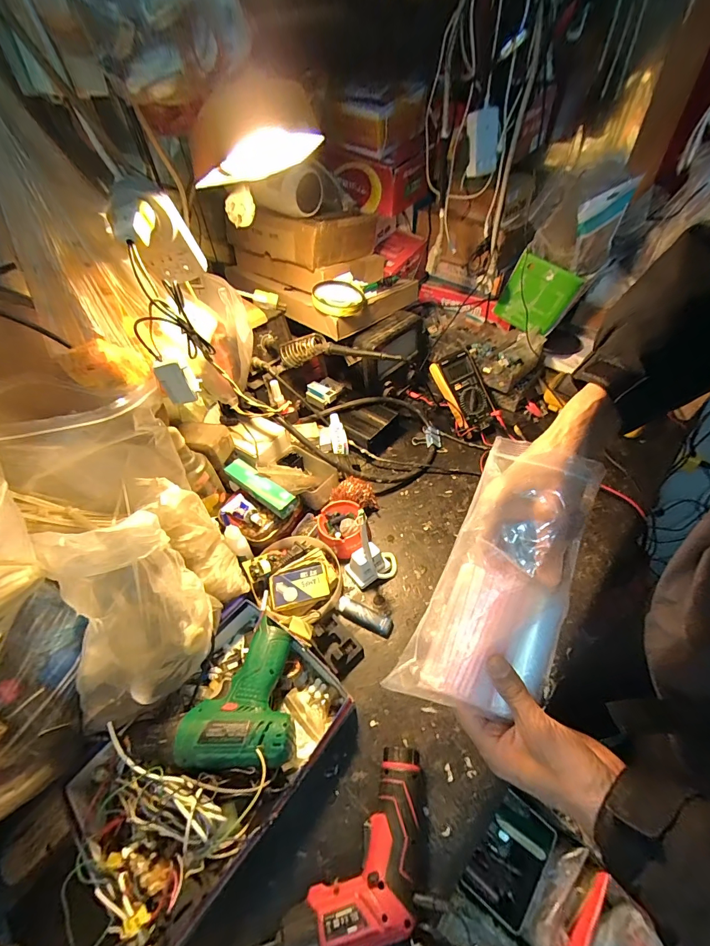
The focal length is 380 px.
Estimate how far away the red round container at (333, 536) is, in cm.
63.0
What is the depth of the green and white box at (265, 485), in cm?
62.5
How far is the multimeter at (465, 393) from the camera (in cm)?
77.2
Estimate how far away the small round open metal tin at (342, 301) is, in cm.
69.9
